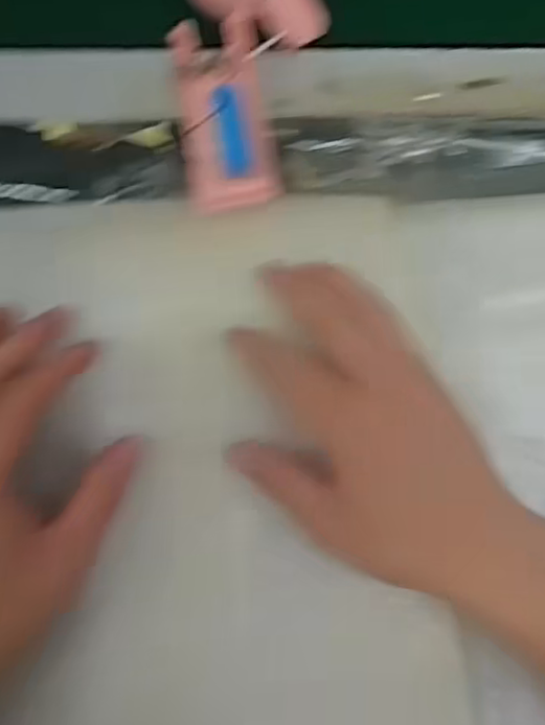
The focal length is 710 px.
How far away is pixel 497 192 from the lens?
363mm

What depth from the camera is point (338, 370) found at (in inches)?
12.41

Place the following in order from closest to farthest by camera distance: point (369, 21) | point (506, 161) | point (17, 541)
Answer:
point (17, 541) < point (506, 161) < point (369, 21)

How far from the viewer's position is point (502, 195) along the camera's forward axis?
1.191 feet

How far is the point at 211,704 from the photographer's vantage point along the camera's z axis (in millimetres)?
338

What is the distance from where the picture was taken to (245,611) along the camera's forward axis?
344 millimetres

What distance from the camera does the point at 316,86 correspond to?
0.359m

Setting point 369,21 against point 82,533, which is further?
point 369,21

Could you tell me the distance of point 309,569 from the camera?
350mm

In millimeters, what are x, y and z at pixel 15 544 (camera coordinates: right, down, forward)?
(-100, 70, 293)

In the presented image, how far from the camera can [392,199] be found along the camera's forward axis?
0.365 meters

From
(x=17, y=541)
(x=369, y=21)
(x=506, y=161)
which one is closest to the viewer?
(x=17, y=541)

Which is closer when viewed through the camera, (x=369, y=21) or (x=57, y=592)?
(x=57, y=592)

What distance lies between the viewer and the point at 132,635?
1.089 ft

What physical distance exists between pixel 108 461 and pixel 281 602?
4.17 inches

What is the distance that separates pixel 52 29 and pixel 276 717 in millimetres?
497

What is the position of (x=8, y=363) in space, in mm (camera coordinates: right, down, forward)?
(-114, -1, 318)

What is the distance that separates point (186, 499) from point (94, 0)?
429 mm

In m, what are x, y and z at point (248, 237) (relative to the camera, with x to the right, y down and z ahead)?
(-0.012, -0.063, 0.354)

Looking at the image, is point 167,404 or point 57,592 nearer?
point 57,592

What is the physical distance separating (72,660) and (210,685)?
0.063 m

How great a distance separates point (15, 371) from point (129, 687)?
148 millimetres
